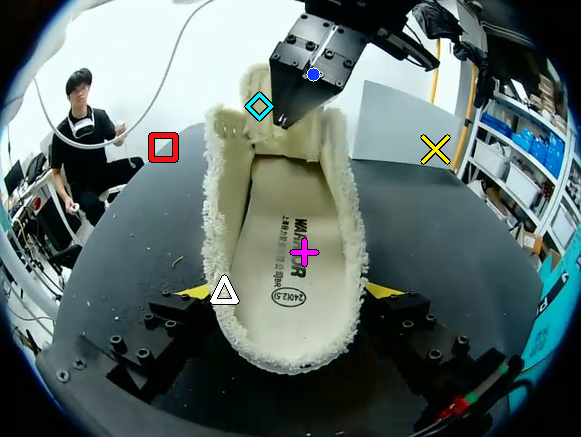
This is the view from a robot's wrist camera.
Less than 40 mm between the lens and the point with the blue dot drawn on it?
no

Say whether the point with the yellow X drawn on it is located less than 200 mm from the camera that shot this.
no

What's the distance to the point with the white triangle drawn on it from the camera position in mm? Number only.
70

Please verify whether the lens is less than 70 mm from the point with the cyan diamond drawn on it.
no

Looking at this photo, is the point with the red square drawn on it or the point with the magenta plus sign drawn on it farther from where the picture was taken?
point with the red square drawn on it

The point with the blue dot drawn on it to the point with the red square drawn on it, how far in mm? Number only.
412

